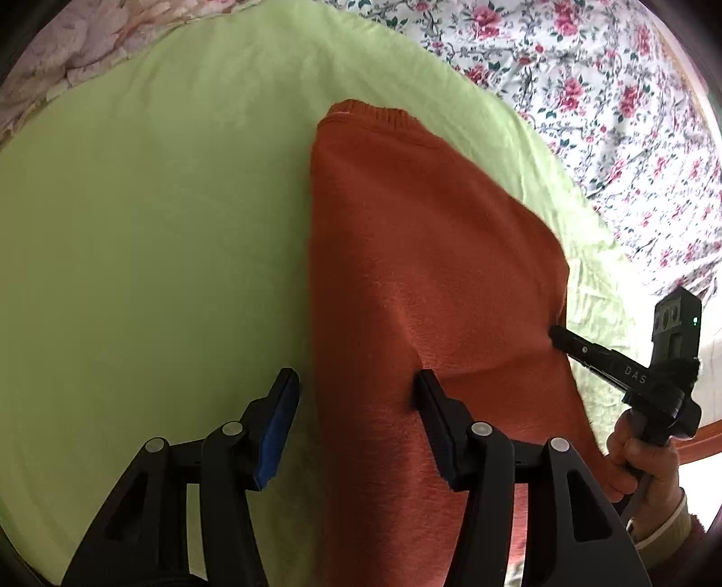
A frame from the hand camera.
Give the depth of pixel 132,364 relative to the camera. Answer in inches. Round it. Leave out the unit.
4
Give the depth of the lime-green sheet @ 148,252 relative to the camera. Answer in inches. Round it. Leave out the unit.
4
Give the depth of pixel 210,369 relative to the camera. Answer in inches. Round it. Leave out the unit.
4
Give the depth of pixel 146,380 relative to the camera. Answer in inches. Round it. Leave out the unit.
4
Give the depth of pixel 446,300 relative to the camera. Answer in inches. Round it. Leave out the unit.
5
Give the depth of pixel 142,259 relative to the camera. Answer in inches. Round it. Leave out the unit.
4
